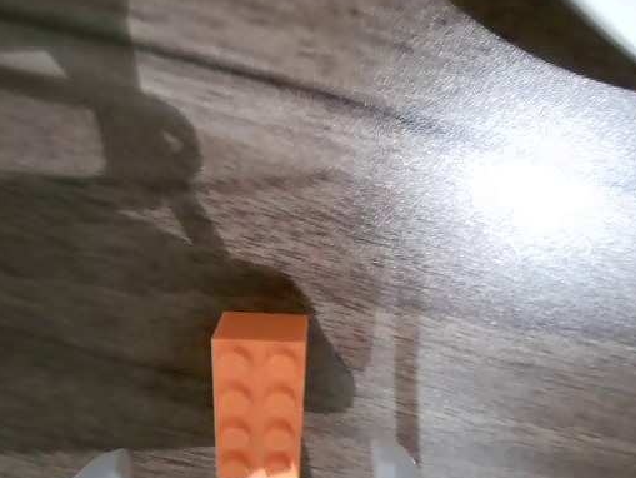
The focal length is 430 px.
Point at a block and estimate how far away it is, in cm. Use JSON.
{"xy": [258, 348], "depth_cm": 7.2}
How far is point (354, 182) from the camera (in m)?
0.07
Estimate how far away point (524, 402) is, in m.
0.09
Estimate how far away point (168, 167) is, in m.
0.07
